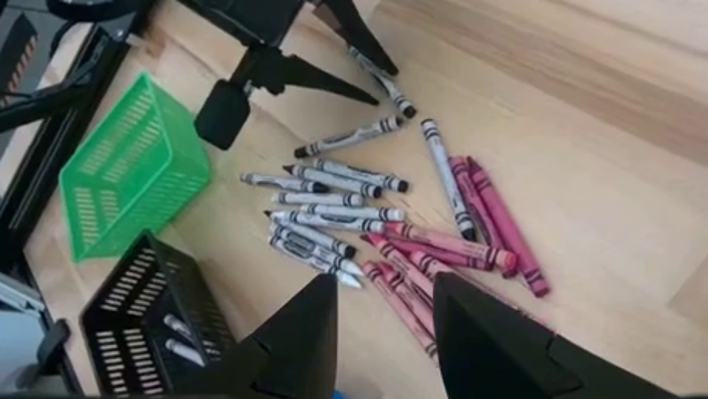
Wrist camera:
The distance from the camera to the spot at pixel (254, 302) is 38 centimeters.
The Euclidean distance from the spot at pixel (452, 333) to the spot at pixel (691, 138) measures 22 centimeters.
From the camera's viewpoint, the closer of the spot at pixel (452, 333) and the spot at pixel (0, 218) is the spot at pixel (452, 333).
The photo places the spot at pixel (531, 71) at a depth of 30 centimeters.
From the viewpoint of this photo, the spot at pixel (691, 138) is 25 centimeters away.
The 3D distance between the spot at pixel (0, 218) and the spot at pixel (531, 71) comes to 65 centimeters.
Measured point to point, the spot at pixel (682, 163) and the spot at pixel (254, 302) are 29 centimeters apart.
